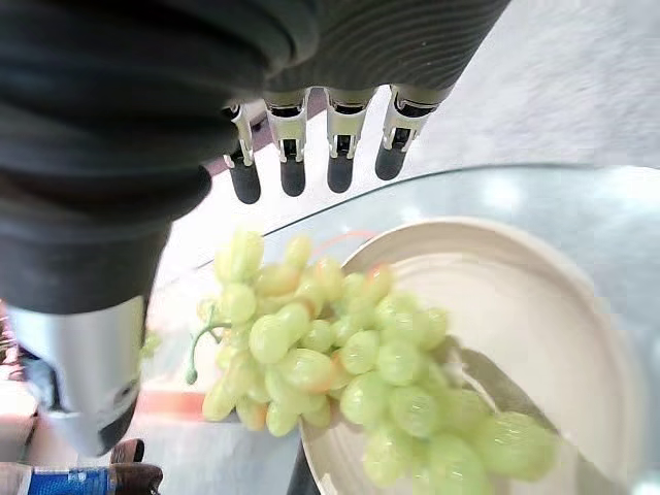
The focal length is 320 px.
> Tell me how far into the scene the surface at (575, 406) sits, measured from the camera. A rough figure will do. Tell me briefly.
The surface at (575, 406) is at a depth of 0.13 m.
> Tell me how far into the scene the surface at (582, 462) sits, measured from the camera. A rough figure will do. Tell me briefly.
The surface at (582, 462) is at a depth of 0.12 m.
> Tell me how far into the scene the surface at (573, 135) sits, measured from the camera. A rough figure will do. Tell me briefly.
The surface at (573, 135) is at a depth of 0.49 m.
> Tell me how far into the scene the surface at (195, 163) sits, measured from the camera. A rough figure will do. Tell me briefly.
The surface at (195, 163) is at a depth of 0.07 m.
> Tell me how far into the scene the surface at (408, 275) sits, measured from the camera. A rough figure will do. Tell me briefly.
The surface at (408, 275) is at a depth of 0.22 m.
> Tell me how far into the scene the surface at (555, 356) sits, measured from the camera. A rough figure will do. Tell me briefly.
The surface at (555, 356) is at a depth of 0.15 m.
